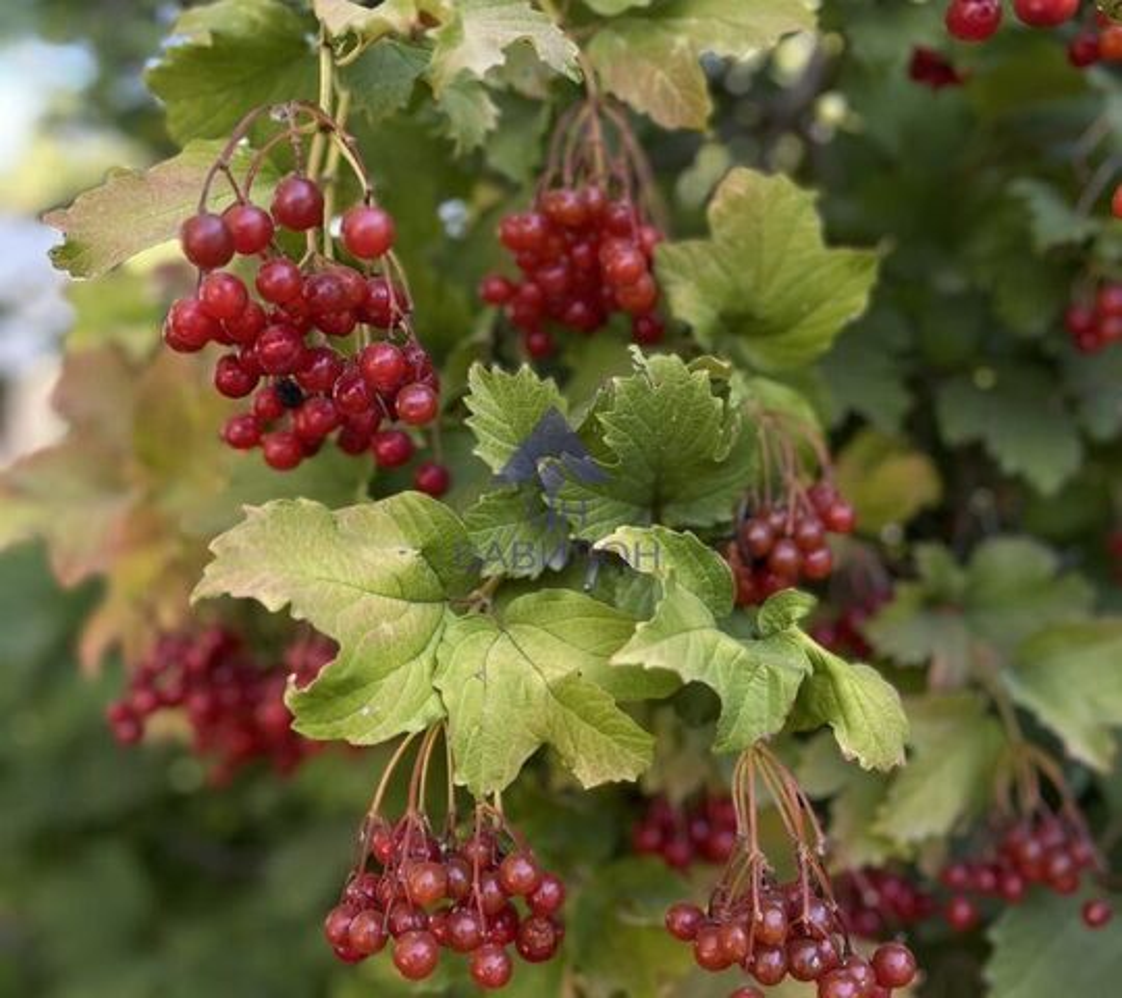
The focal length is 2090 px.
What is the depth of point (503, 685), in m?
0.364
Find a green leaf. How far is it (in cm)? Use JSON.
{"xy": [354, 601], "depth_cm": 36.3}
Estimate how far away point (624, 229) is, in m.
0.418
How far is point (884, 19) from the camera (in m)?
0.475
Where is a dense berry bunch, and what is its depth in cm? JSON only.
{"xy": [306, 327], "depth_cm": 37.5}
